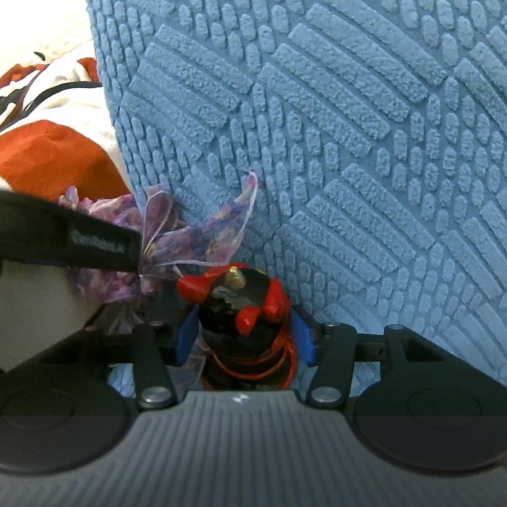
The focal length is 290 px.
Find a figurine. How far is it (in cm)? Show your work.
Location: (242, 304)
Edges: (204, 340), (288, 317)
Size in pixels = √((288 − 204)² + (340 − 317)²) = 87 px
True size ≈ 3.8 cm
Distance from the camera = focal length × true size / size in pixels = 290 × 3.8 / 87 = 12.7 cm
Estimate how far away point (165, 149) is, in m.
0.155
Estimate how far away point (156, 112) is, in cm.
14.4
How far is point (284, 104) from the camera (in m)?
0.118
